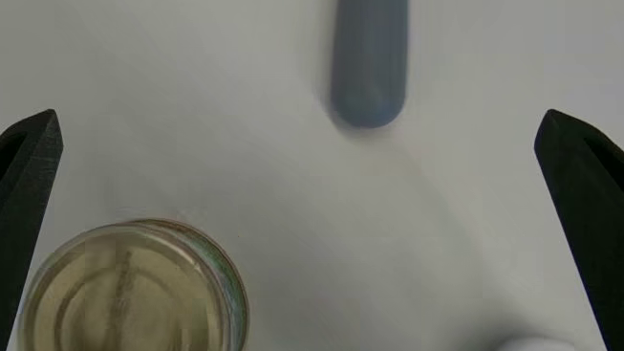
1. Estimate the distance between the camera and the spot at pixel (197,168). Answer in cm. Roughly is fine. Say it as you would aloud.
twenty-one centimetres
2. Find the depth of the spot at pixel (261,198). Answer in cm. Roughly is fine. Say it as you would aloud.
twenty-one centimetres
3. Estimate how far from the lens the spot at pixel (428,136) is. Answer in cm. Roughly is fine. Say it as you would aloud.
twenty-two centimetres
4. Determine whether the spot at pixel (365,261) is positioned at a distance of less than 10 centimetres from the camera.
nope
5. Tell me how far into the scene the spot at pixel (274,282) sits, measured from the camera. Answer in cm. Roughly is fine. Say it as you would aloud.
twenty-one centimetres
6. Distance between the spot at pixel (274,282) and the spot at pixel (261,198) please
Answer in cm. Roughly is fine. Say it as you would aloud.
three centimetres
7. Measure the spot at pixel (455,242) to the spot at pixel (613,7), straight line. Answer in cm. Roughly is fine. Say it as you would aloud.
ten centimetres
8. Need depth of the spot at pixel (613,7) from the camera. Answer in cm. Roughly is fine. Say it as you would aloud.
twenty-three centimetres
